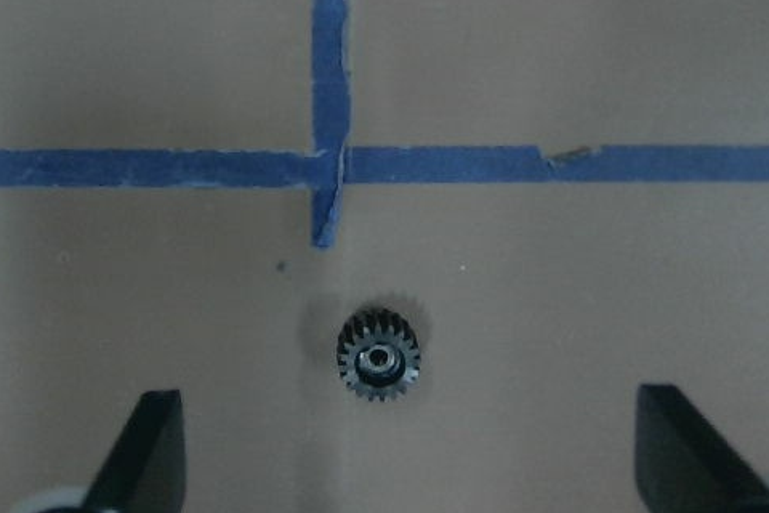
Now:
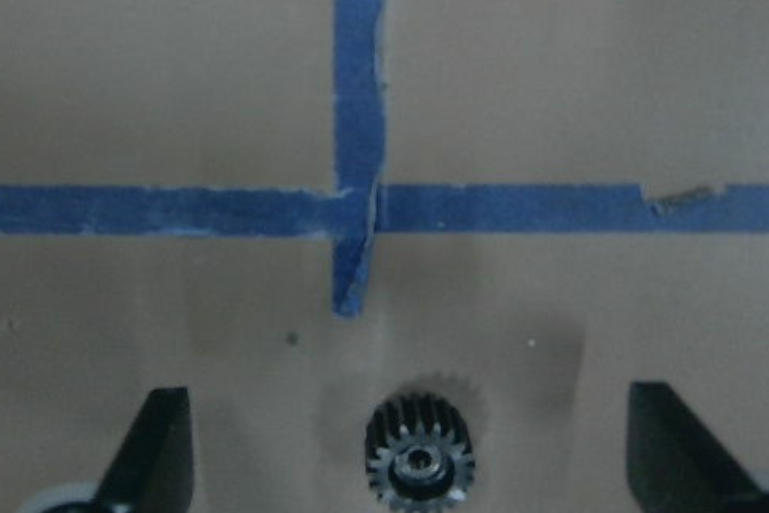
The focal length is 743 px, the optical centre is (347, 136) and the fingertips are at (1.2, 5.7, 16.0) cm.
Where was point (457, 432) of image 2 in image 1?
[406, 333]
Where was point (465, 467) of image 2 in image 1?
[413, 360]
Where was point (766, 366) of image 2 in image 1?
[639, 285]
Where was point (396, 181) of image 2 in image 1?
[358, 144]
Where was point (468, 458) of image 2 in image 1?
[415, 352]
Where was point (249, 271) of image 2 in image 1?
[248, 214]
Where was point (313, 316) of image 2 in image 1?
[296, 249]
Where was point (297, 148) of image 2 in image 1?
[284, 119]
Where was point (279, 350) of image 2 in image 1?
[271, 276]
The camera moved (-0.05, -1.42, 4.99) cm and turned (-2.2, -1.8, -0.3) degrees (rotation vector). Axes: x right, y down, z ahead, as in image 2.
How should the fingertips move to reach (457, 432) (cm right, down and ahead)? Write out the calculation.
Same point in image 1: (406, 333)
Lens distortion: small
Without the rotation = (406, 333) rotated by (2.2, 1.8, 0.3) degrees = (428, 304)
Parallax in y = 304 − 432 = -128 px
Pixels from centre = 304 − 136 = 168 px
Depth = (focal length × move down − pixels from centre × move ahead) / parallax = (743 × (-1.42) − 168 × 4.99) / (-128) = (-1055.06 − 838.32) / (-128) = -1893.38 / (-128) = 14.8 cm
Right of the camera = (x − centre x) × depth / focal length = (457 − 347) × 14.8 / 743 = 2.2 cm
Down from the camera = (y − centre y) × depth / focal length = (432 − 136) × 14.8 / 743 = 5.9 cm
Offset = (right, down, depth) − fingertips = (2.2, 5.9, 14.8) − (1.2, 5.7, 16.0) = (1.0, 0.2, -1.2) cm
Would the fingertips close on that exact spot? yes
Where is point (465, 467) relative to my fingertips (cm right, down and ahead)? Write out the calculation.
Same point in image 1: (413, 360)
Lens distortion: small
Without the rotation = (413, 360) rotated by (2.2, 1.8, 0.3) degrees = (435, 330)
Parallax in y = 330 − 467 = -137 px
Pixels from centre = 330 − 136 = 194 px
Depth = (focal length × move down − pixels from centre × move ahead) / parallax = (743 × (-1.42) − 194 × 4.99) / (-137) = (-1055.06 − 968.06) / (-137) = -2023.12 / (-137) = 14.8 cm
Right of the camera = (x − centre x) × depth / focal length = (465 − 347) × 14.8 / 743 = 2.4 cm
Down from the camera = (y − centre y) × depth / focal length = (467 − 136) × 14.8 / 743 = 6.6 cm
Offset = (right, down, depth) − fingertips = (2.4, 6.6, 14.8) − (1.2, 5.7, 16.0) = (1.2, 0.9, -1.2) cm
Would the fingertips close on that exact spot? yes
